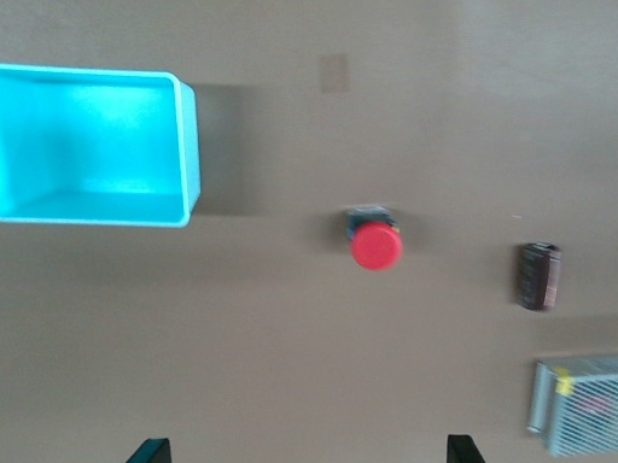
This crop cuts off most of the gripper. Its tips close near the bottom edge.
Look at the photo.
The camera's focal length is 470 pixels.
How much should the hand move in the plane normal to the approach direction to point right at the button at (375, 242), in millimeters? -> You'd move 36 millimeters to the right and 67 millimeters up.
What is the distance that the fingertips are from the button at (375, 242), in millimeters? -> approx 215 millimeters
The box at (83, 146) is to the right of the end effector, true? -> no
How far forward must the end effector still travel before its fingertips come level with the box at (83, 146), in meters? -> Around 0.244 meters to go.
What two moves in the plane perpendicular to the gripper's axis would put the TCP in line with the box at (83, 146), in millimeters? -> The in-plane displacement from the gripper axis to the box at (83, 146) amounts to 209 millimeters to the left and 148 millimeters up.
